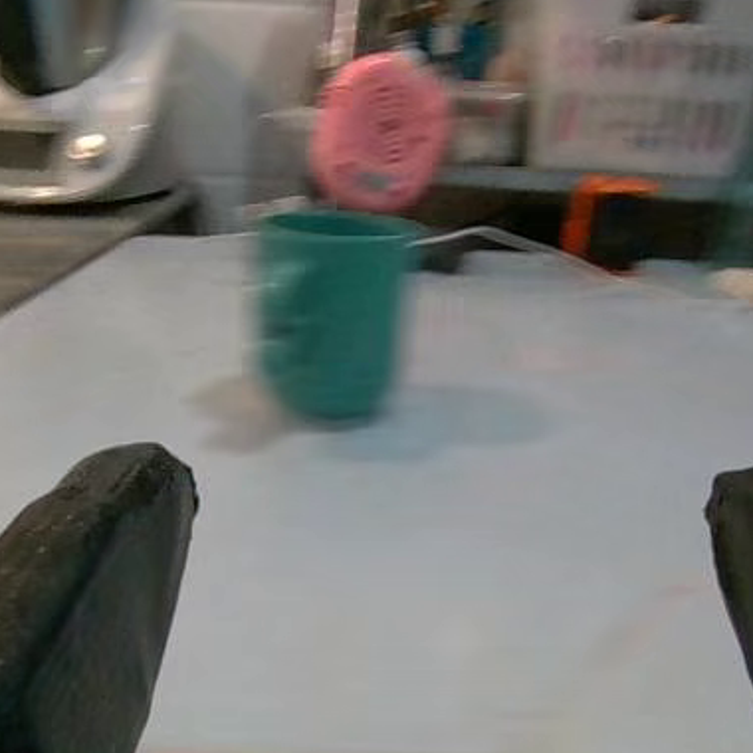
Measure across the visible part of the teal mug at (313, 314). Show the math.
True span: about 6.7 cm
Edges: (257, 311), (402, 320)
Span in the image = sqrt((402 - 257)^2 + (320 - 311)^2) = 145 px
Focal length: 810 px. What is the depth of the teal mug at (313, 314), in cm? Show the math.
Distance from the camera = focal length * true span / span in the image = 810 * 6.7 / 145 = 37.4 cm
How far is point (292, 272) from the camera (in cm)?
35.2
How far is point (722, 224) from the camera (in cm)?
82.1
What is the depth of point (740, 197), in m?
0.797
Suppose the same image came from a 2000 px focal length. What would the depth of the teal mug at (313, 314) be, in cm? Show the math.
Distance from the camera = focal length * true span / span in the image = 2000 * 6.7 / 145 = 92.4 cm
